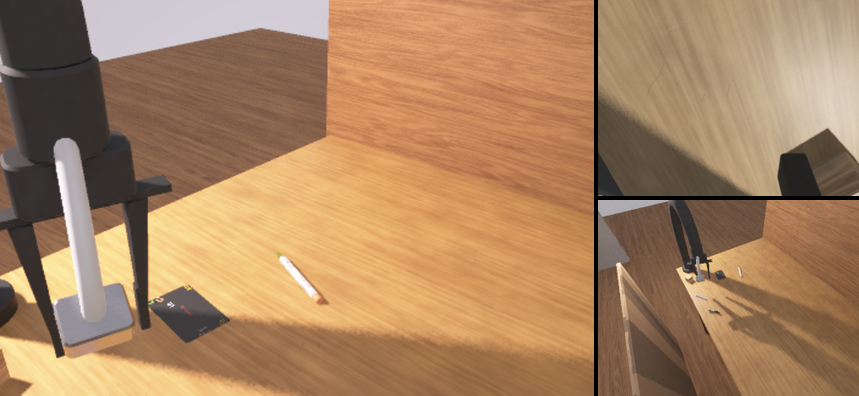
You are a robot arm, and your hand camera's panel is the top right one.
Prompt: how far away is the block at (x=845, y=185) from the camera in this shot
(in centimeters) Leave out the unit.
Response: 19.5

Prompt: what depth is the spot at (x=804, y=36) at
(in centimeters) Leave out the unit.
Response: 16.4

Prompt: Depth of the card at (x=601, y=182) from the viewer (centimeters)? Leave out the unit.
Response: 22.4

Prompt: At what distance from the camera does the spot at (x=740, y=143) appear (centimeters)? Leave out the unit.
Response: 20.7

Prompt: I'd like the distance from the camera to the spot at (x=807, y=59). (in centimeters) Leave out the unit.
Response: 17.2

